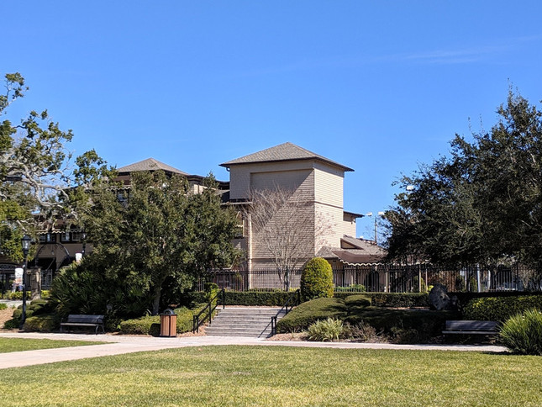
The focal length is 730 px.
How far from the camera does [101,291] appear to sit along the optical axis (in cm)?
2955

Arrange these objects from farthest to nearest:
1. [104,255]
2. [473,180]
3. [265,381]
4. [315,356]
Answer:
[473,180] → [104,255] → [315,356] → [265,381]

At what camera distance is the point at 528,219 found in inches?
909

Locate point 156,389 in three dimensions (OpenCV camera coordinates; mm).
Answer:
(-1774, 2897, 11076)

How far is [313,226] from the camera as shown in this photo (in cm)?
5222

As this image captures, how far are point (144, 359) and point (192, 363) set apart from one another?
5.41 feet

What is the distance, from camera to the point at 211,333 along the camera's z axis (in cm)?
2863

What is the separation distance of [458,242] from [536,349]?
50.0 feet

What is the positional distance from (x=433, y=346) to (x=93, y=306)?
566 inches

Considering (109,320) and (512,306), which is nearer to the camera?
(512,306)

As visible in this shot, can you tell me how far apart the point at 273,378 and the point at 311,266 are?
65.0 feet

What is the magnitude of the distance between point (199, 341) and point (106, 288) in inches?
281

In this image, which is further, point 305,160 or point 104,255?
point 305,160

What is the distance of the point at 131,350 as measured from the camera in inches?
787

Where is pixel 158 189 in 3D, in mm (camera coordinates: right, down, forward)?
(-4681, -576, 29900)

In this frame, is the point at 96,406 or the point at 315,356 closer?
the point at 96,406

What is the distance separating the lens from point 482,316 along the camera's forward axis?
77.3ft

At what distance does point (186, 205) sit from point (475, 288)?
15159 millimetres

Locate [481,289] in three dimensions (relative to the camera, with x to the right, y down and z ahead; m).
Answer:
(10.25, 4.25, 36.51)

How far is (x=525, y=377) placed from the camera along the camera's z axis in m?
12.8

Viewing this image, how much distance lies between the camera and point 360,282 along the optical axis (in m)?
41.3

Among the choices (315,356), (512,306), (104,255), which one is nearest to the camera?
(315,356)

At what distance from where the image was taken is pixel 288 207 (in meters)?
52.7
